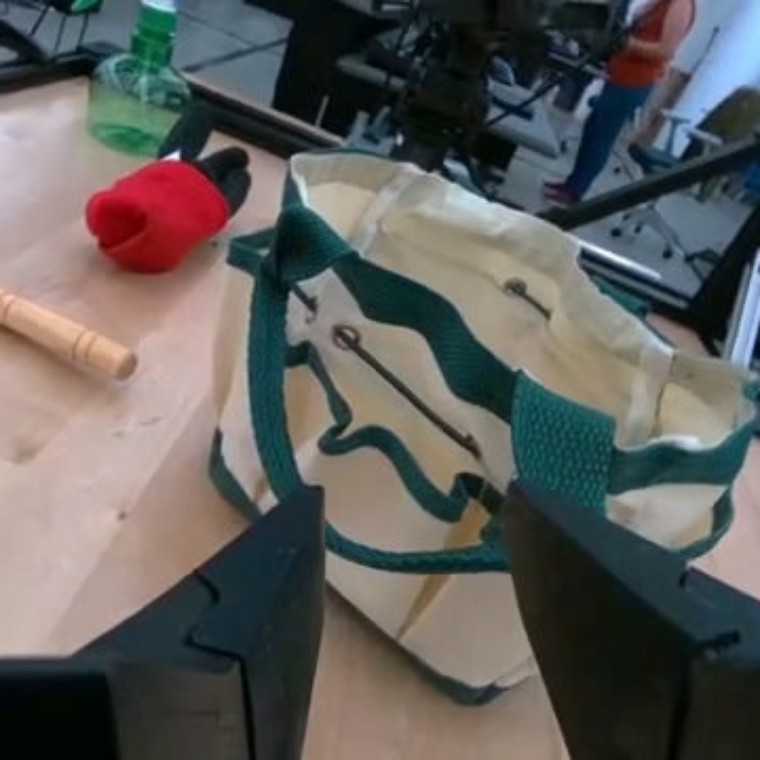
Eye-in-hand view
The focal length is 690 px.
fingers to the bag near (438, 370) forward along the tool axis (m): 0.060
end effector centering move for the bag near (438, 370) (m): right by 0.011, up by 0.003
the red glove near (161, 212) gripper-relative location (m): left by 0.124, up by 0.014, forward by 0.328
